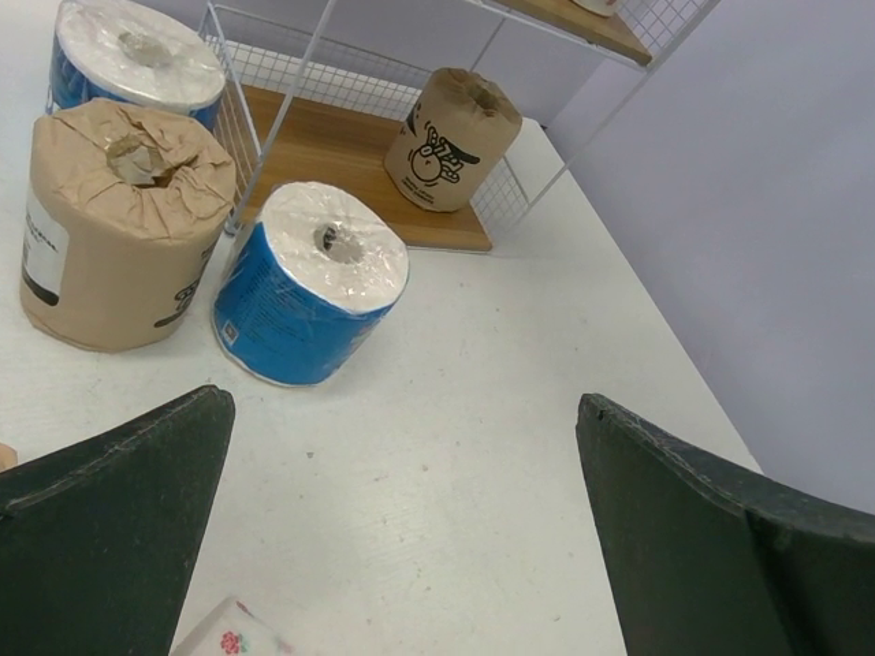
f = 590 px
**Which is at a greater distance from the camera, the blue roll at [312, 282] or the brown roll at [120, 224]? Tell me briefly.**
It's the blue roll.

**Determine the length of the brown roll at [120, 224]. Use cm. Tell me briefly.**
14.9 cm or so.

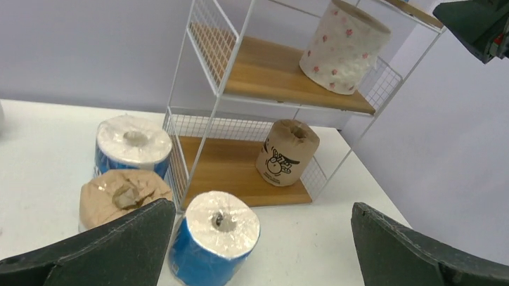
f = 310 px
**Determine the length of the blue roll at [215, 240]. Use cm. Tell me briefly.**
14.4 cm or so.

